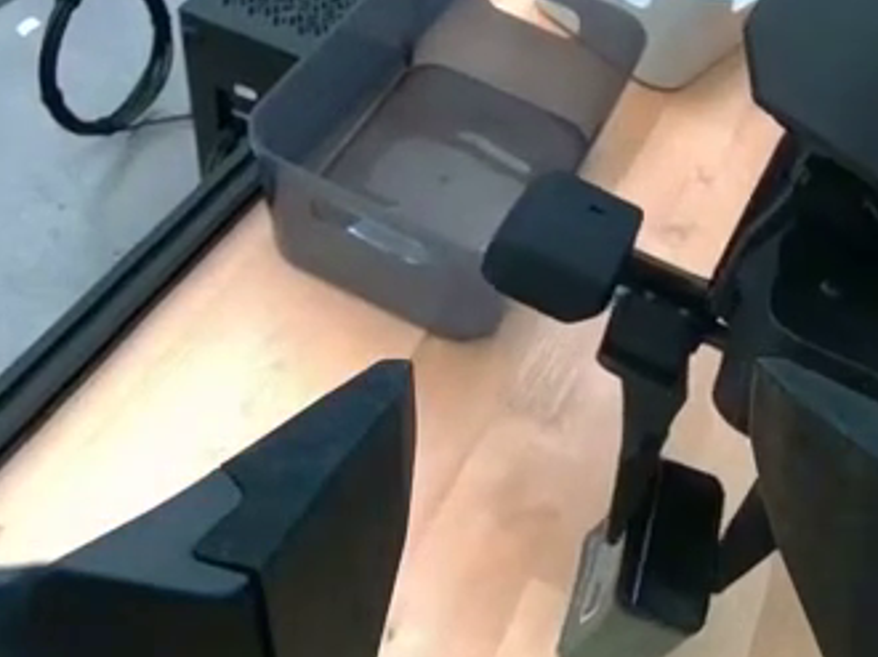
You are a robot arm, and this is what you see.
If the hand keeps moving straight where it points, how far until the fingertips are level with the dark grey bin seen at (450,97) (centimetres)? Still 42.6 centimeters.
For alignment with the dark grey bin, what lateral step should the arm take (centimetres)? From here, 4.3 centimeters to the left.
